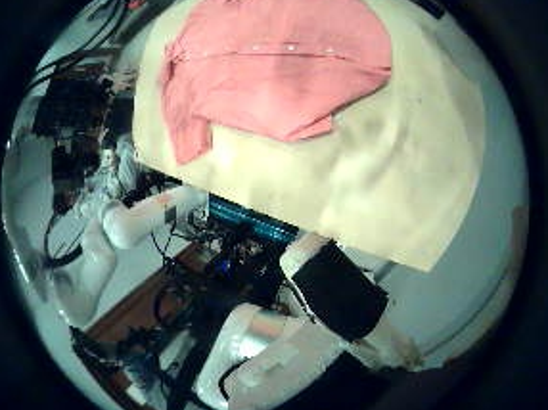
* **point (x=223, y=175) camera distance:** 0.360m.
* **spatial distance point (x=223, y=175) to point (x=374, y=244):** 0.414m.
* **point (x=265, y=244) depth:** 0.468m.
